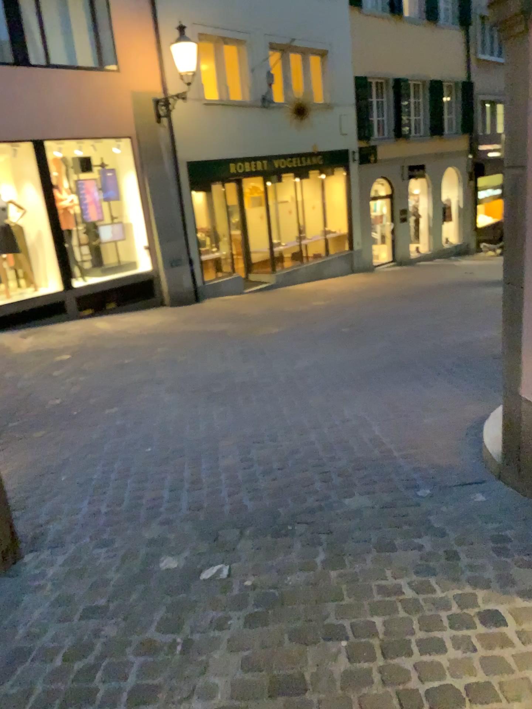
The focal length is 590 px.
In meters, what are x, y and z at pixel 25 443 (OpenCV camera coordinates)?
(-1.68, 0.68, 4.16)

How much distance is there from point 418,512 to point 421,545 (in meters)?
0.31

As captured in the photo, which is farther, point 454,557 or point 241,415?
point 241,415

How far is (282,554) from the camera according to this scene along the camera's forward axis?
2502mm

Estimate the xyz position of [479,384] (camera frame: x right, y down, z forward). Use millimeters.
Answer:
(1661, 296, 4594)

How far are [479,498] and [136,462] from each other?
1991mm

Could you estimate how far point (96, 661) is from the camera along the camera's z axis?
1957mm

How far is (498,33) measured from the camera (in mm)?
2426

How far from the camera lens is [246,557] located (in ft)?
8.25

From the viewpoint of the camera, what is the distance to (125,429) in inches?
167

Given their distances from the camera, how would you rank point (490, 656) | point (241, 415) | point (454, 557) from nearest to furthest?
1. point (490, 656)
2. point (454, 557)
3. point (241, 415)

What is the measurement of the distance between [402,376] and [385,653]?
326 centimetres

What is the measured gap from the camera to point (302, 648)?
6.31 feet

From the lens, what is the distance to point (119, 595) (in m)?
2.34

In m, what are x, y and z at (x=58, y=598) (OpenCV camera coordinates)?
(-0.82, 1.00, 2.36)

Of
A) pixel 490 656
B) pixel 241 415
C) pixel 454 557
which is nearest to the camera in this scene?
pixel 490 656

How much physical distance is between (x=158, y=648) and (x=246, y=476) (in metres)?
1.39

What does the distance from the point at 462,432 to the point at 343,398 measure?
1.04m

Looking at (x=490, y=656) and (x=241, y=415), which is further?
(x=241, y=415)

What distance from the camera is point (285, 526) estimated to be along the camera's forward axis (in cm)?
274

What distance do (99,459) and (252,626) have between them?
6.48 ft

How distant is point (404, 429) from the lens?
3.86 m

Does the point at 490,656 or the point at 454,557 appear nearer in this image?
the point at 490,656
